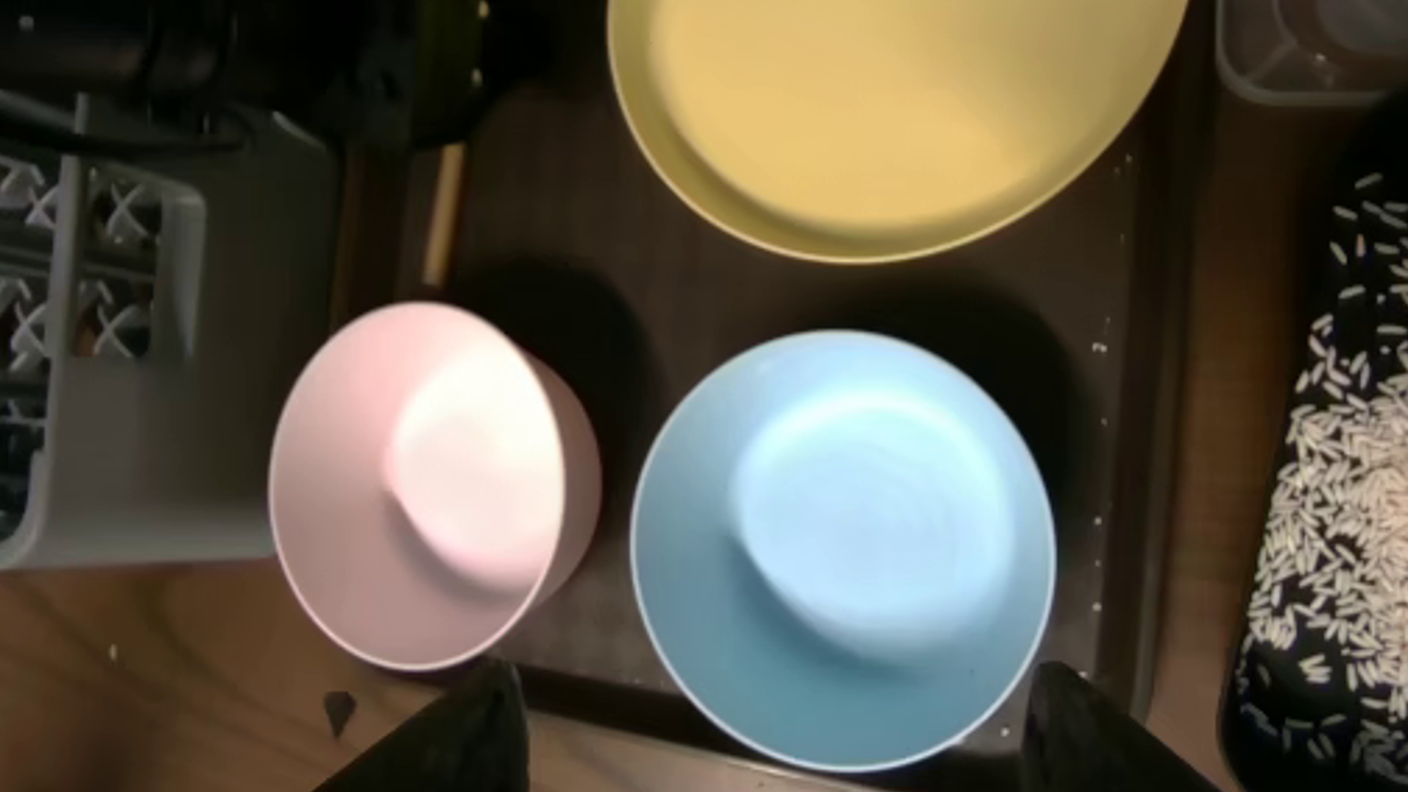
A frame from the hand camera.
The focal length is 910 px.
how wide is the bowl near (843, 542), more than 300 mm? no
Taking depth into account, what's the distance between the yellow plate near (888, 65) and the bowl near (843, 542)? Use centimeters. 15.7 cm
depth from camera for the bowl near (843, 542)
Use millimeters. 292 mm
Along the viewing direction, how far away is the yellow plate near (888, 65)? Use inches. 11.7 in
